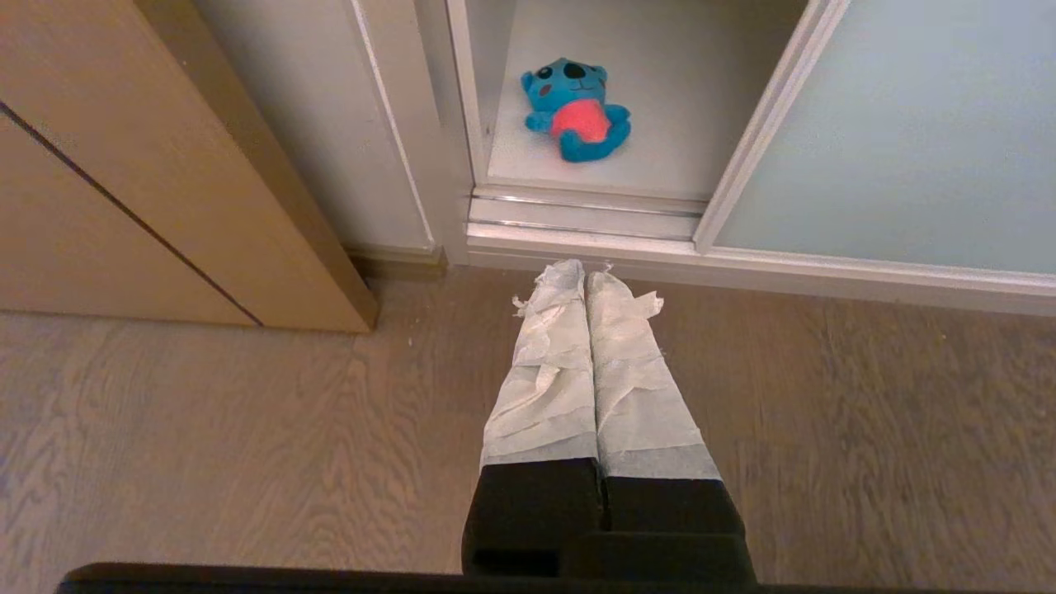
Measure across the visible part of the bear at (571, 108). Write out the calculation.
Actual span ≈ 16.2 cm
Edges: (546, 65), (601, 158)
Span in the image = √((601 - 546)² + (158 - 65)²) = 108 px
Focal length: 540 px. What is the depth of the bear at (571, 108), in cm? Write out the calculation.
Depth = focal length × actual span / span in the image = 540 × 16.2 / 108 = 81.0 cm
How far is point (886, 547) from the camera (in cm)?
66.3
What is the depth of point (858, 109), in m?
0.510
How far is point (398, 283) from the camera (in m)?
0.818
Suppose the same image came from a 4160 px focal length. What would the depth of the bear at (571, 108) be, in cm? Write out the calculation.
Depth = focal length × actual span / span in the image = 4160 × 16.2 / 108 = 624.0 cm
